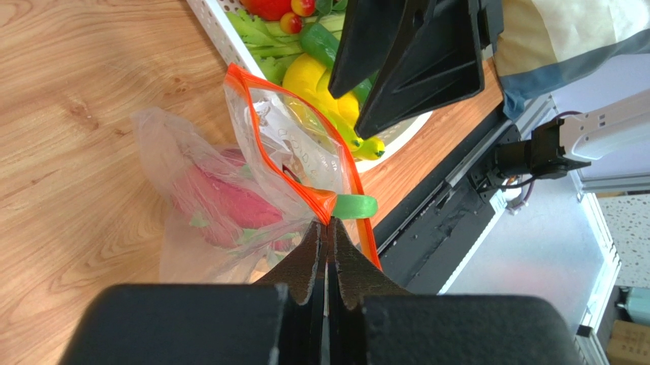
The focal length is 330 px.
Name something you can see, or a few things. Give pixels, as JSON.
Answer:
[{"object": "dragon fruit", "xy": [213, 205]}]

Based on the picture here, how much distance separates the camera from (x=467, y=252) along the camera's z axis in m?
0.557

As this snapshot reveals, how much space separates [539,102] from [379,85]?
73.5cm

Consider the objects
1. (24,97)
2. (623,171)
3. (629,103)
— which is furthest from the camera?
(623,171)

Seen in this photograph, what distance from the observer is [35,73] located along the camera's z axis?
0.912 feet

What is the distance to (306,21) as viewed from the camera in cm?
36.3

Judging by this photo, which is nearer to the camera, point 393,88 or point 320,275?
point 320,275

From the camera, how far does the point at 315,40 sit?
1.134ft

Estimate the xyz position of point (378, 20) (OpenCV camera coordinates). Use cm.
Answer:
(3.3, -11.2, 22.3)

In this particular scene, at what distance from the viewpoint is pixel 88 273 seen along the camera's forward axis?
11.24 inches

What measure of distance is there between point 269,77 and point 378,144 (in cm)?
15.1

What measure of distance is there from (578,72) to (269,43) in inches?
22.82

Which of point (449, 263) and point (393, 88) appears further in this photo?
point (449, 263)

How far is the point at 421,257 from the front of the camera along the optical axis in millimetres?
501

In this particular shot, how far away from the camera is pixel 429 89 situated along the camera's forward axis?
0.667ft

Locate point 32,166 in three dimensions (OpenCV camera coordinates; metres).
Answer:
(-0.248, -0.016, 0.272)

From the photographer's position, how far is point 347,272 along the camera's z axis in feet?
0.288

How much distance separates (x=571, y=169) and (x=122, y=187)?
24.37 inches
